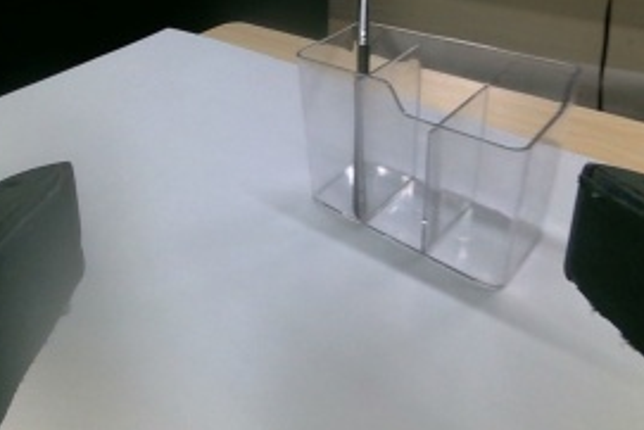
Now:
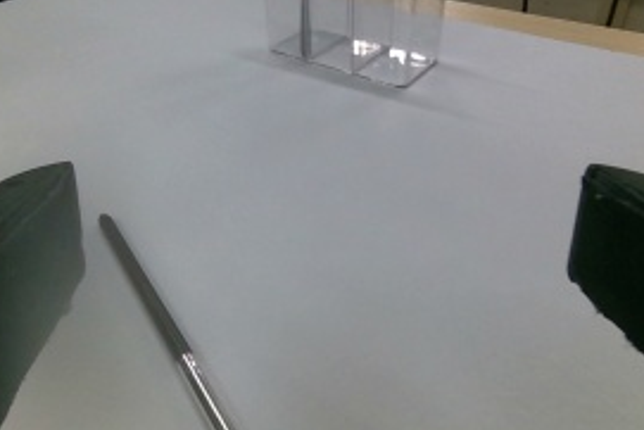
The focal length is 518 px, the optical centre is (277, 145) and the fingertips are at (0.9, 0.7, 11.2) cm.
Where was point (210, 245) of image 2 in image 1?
out of view
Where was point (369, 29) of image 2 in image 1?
[446, 184]
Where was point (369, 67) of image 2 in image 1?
[446, 242]
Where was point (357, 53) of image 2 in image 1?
[430, 220]
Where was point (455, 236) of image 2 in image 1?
out of view
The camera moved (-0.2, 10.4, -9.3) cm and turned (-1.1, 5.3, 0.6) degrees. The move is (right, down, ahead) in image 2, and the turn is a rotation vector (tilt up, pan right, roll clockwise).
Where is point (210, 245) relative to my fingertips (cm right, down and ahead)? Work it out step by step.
In image 1: out of view, so can't triangulate
Depth ≈ 24.8 cm
Right of the camera = (x − centre x) × depth ÷ focal length = (210 − 277) × 24.8 ÷ 518 = -3.2 cm
Down from the camera = (y − centre y) × depth ÷ focal length = (245 − 145) × 24.8 ÷ 518 = 4.8 cm
Offset = (right, down, depth) − fingertips = (-3.2, 4.8, 24.8) − (0.9, 0.7, 11.2) = (-4.1, 4.1, 13.6) cm
Would closing now pinch that exact spot? no
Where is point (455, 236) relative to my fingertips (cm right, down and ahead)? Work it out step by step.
In image 1: out of view, so can't triangulate
Depth ≈ 24.1 cm
Right of the camera = (x − centre x) × depth ÷ focal length = (455 − 277) × 24.1 ÷ 518 = 8.3 cm
Down from the camera = (y − centre y) × depth ÷ focal length = (236 − 145) × 24.1 ÷ 518 = 4.2 cm
Offset = (right, down, depth) − fingertips = (8.3, 4.2, 24.1) − (0.9, 0.7, 11.2) = (7.4, 3.5, 12.9) cm
Would closing now pinch that exact spot? no
